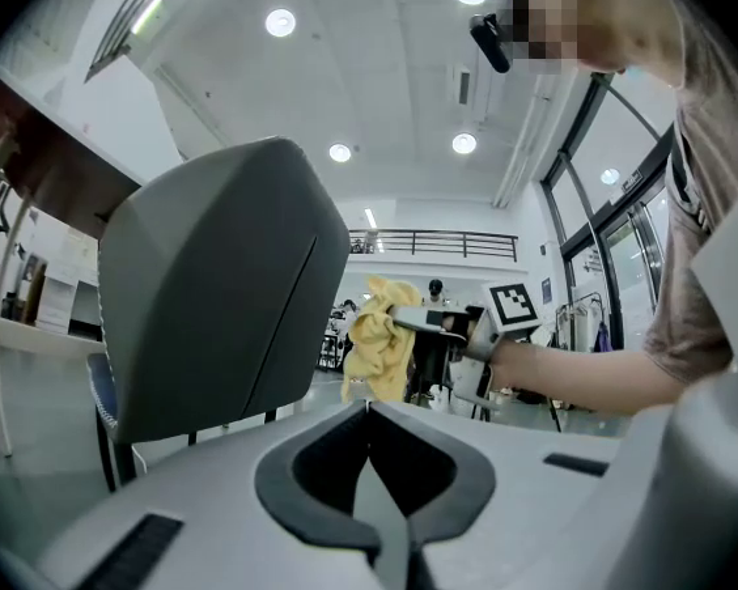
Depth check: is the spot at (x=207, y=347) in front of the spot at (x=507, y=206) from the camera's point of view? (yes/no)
Yes
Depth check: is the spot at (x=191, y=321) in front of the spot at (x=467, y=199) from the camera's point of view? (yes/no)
Yes
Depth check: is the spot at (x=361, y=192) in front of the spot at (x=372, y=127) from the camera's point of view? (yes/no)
No
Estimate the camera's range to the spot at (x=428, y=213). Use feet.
17.2 feet
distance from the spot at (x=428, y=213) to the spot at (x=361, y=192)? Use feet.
7.1 feet
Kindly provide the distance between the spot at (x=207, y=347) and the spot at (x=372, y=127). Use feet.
19.6 feet
